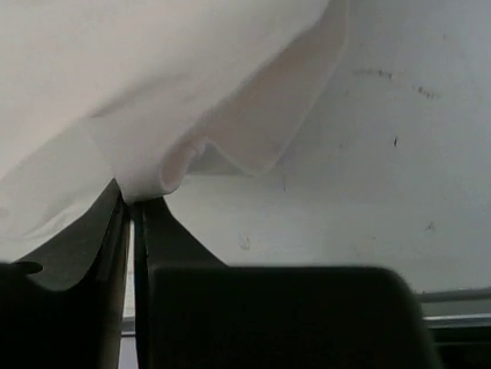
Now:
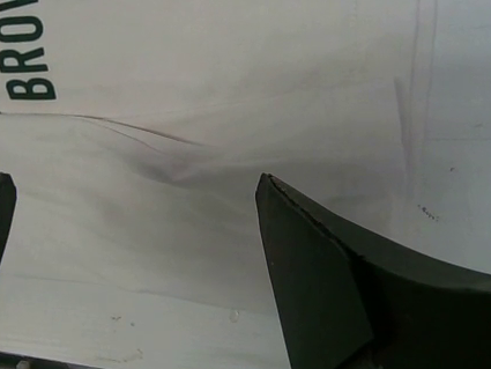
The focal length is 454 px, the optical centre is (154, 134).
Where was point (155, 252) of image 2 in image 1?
hidden
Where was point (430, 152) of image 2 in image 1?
[414, 25]
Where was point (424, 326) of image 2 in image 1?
on the gripper
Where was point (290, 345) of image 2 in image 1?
on the gripper
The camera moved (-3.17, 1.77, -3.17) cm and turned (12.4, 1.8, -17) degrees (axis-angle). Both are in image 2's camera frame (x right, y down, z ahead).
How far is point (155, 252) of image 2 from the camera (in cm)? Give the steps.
In image 1: hidden, so can't triangulate
Depth ~ 26.7 cm
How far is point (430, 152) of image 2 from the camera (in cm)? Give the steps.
In image 1: (414, 25)
Lens distortion: small
Without the rotation = (414, 25) rotated by (-12.4, -1.8, 17) degrees = (399, 201)
Shift in y = 201 - 152 = 49 px
Pixels from centre = 201 - 134 = 67 px
Depth = (focal length * move down - pixels from centre * move ahead) / shift = (454 * 1.77 - 67 * (-3.17)) / 49 = (803.58 - (-212.39)) / 49 = 1015.97 / 49 = 20.7 cm
